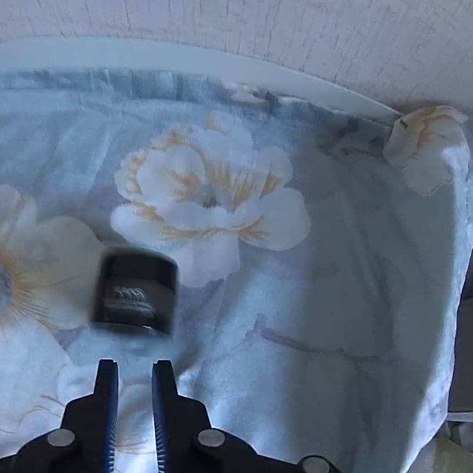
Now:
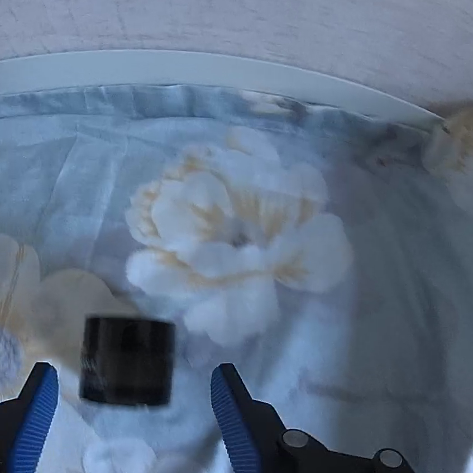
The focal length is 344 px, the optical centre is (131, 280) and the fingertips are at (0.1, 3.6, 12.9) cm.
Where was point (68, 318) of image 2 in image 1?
[57, 257]
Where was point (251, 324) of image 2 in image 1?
[214, 271]
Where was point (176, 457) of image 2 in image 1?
[141, 386]
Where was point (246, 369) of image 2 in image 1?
[207, 309]
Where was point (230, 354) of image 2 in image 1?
[194, 295]
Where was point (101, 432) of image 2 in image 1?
[75, 358]
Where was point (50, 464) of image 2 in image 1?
[27, 390]
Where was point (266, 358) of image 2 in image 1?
[226, 301]
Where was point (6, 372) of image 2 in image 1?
out of view
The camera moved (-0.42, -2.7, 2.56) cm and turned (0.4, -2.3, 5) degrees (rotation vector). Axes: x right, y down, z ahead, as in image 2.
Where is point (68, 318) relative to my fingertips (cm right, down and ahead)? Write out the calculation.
Match in image 1: (57, 257)
Lens distortion: small
Without the rotation = (57, 257) rotated by (-0.4, 2.3, -5) degrees = (70, 265)
Disparity in y = 265 - 318 = -53 px
Pixels from centre = 265 - 280 = -15 px
Depth = (focal length * move down - pixels from centre * move ahead) / disparity = (344 * (-2.7) - (-15) * 2.56) / (-53) = (-928.8 - (-38.4)) / (-53) = -890.4 / (-53) = 16.8 cm
Right of the camera = (x - centre x) * depth / focal length = (68 - 131) * 16.8 / 344 = -3.1 cm
Down from the camera = (y - centre y) * depth / focal length = (318 - 280) * 16.8 / 344 = 1.9 cm
From the fingertips = (right, down, depth) - fingertips = (-3.1, 1.9, 16.8) - (0.1, 3.6, 12.9) = (-3.2, -1.7, 3.9) cm
Between the fingers? no
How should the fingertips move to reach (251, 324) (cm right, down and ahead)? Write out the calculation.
Match in image 1: (214, 271)
Lens distortion: small
Without the rotation = (214, 271) rotated by (-0.4, 2.3, -5) degrees = (228, 265)
Disparity in y = 265 - 324 = -59 px
Pixels from centre = 265 - 280 = -15 px
Depth = (focal length * move down - pixels from centre * move ahead) / disparity = (344 * (-2.7) - (-15) * 2.56) / (-59) = (-928.8 - (-38.4)) / (-59) = -890.4 / (-59) = 15.1 cm
Right of the camera ~ 5.5 cm
Down from the camera ~ 2.1 cm
From the fingertips = (right, down, depth) - fingertips = (5.5, 2.1, 15.1) - (0.1, 3.6, 12.9) = (5.4, -1.5, 2.2) cm
Between the fingers? no
